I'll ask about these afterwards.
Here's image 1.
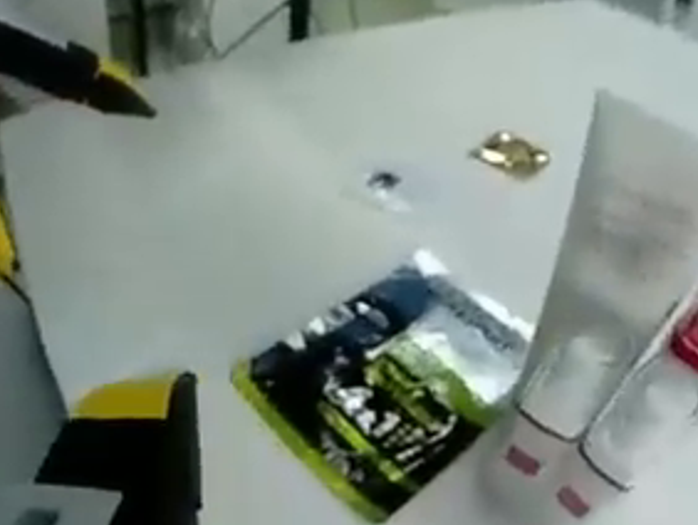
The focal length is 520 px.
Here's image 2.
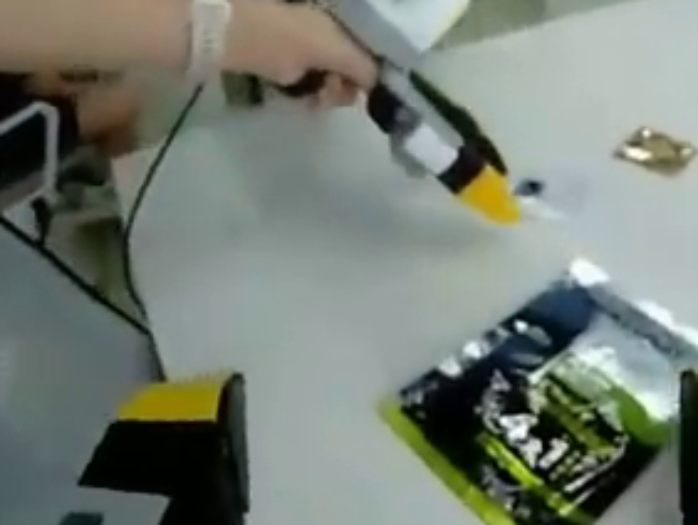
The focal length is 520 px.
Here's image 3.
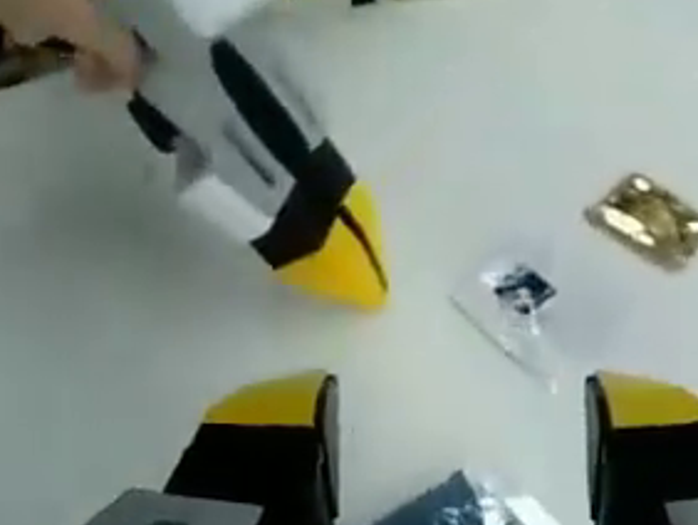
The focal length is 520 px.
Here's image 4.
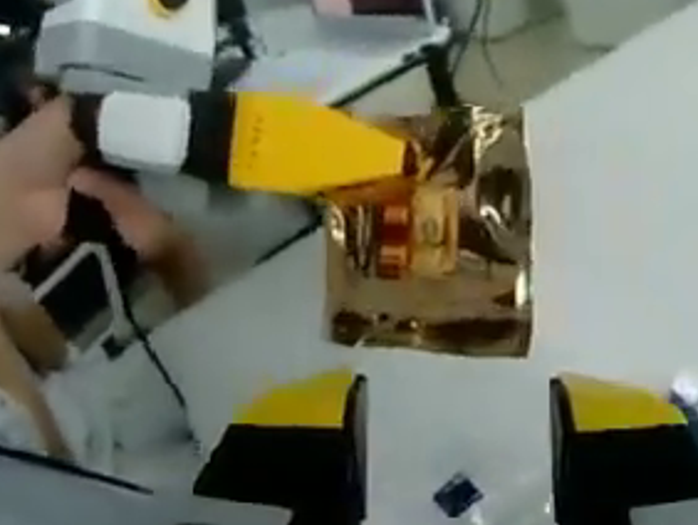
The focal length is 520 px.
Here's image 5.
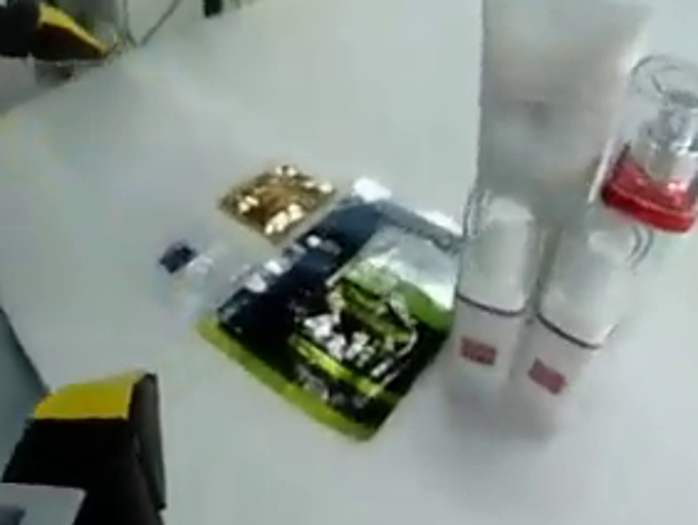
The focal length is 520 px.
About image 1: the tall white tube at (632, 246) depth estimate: 0.157 m
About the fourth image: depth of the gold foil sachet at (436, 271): 0.136 m
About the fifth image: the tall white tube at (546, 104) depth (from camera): 0.168 m
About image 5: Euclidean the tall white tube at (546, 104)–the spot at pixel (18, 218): 0.393 m
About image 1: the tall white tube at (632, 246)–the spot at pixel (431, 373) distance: 0.157 m
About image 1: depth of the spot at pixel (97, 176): 0.413 m
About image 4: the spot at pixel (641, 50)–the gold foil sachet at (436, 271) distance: 0.707 m
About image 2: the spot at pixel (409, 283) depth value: 0.332 m
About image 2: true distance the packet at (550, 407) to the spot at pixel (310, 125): 0.375 m
